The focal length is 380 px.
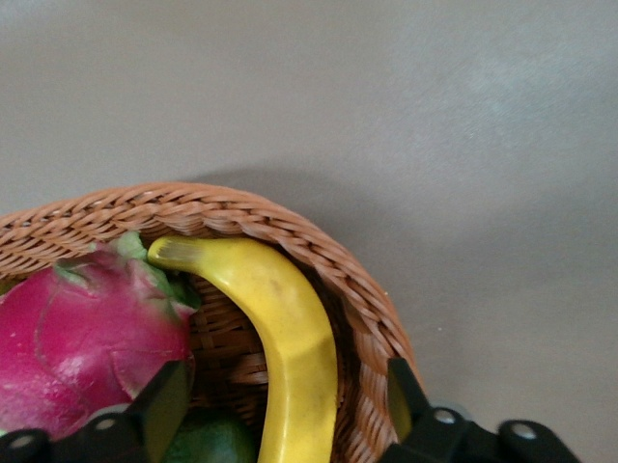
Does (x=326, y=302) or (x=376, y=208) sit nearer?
(x=326, y=302)

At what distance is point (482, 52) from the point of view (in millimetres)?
222

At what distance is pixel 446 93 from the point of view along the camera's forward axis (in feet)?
0.744

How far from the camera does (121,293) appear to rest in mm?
180

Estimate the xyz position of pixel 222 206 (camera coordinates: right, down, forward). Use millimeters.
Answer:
(-43, -13, 182)

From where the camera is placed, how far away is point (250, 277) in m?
0.186

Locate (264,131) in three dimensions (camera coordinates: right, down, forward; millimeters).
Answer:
(-31, -66, 241)

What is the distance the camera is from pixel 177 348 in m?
0.194

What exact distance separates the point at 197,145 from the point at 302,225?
0.371ft

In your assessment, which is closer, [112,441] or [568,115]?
[112,441]

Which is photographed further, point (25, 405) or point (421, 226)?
point (421, 226)

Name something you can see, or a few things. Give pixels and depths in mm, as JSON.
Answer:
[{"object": "banana", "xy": [286, 339], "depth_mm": 188}]

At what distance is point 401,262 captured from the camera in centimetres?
24.2

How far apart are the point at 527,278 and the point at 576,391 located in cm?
8.2

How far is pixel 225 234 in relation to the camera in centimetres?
19.7

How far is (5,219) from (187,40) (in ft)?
0.490

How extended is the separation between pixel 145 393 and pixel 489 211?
0.688 feet

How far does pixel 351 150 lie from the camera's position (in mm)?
237
